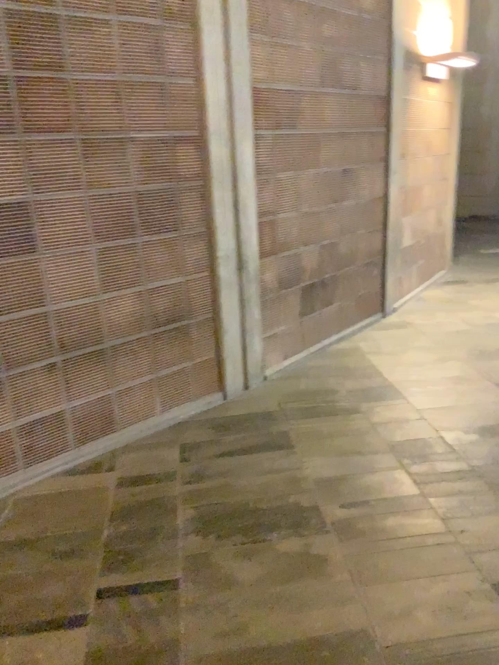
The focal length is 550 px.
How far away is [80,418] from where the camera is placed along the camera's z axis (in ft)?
9.18

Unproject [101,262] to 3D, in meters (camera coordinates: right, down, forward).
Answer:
(-0.72, -0.31, 2.71)

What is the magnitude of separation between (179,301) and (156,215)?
19.5 inches

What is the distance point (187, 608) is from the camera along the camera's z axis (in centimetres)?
187

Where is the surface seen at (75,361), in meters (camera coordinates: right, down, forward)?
(-0.85, 0.18, 2.72)

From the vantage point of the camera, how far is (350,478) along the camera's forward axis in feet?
8.40

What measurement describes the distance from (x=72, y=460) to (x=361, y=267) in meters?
2.69

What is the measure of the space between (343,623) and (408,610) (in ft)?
0.73

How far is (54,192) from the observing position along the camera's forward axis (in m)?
2.48

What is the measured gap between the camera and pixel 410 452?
2.74 m

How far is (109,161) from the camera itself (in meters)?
2.62

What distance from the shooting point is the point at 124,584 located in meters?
1.99

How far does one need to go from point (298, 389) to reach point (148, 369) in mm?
1014

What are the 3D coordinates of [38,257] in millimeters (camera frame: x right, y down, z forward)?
(-946, -307, 2496)

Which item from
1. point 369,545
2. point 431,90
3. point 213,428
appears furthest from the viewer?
point 431,90

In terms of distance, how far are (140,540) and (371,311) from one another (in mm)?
3079

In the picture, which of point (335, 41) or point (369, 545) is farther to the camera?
point (335, 41)

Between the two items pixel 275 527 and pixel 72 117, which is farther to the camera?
pixel 72 117

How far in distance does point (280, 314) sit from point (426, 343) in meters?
1.26

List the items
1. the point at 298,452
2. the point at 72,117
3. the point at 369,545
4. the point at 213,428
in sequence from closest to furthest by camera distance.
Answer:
the point at 369,545
the point at 72,117
the point at 298,452
the point at 213,428

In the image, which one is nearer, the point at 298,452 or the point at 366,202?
the point at 298,452

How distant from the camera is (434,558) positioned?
2031 mm

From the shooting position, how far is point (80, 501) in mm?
2475
